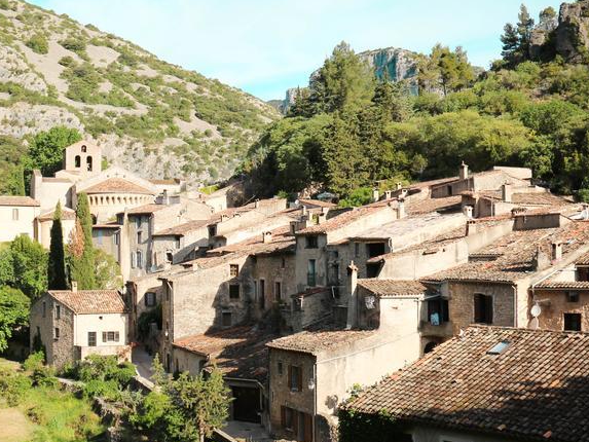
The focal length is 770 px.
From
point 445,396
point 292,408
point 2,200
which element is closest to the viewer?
point 445,396

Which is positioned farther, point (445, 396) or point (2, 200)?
point (2, 200)

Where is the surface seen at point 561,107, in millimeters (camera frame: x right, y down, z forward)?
(22568, -9600, 68396)

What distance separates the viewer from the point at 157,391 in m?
33.0

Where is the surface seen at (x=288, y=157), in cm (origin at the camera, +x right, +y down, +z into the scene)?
(-62, -570, 7026)

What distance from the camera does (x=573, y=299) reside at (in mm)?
27568

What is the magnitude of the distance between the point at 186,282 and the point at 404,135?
33.0 m

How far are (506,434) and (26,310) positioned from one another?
44163 millimetres

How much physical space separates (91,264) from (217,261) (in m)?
15.6

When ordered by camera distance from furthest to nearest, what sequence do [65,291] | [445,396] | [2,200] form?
[2,200]
[65,291]
[445,396]

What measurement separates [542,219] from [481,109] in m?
44.0

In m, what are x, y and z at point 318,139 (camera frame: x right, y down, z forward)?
(2.00, -7.15, 68.49)

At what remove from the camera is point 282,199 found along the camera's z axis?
5883cm

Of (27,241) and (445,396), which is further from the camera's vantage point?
(27,241)

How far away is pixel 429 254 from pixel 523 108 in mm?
46279

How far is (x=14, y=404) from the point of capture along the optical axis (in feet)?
127

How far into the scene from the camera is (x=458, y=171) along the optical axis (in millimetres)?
62876

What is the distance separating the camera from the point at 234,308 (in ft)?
138

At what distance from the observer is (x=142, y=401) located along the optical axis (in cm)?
3322

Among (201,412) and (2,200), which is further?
(2,200)

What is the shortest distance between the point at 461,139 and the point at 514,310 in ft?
123

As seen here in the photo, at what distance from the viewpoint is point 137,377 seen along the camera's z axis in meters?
39.9

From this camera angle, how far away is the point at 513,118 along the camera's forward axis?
7069cm
